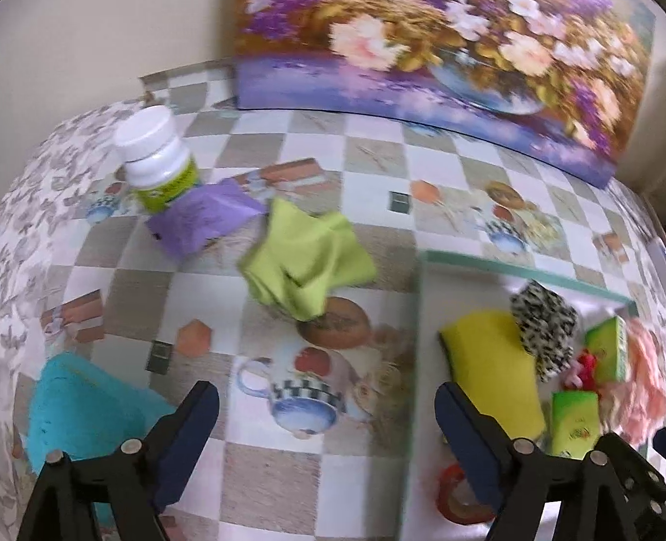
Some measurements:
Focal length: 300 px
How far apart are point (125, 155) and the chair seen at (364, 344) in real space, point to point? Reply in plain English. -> The camera can't see the chair from here.
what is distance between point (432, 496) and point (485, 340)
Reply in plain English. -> They're about 115 millimeters apart.
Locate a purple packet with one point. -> (204, 217)
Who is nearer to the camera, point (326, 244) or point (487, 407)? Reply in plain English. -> Point (487, 407) is closer.
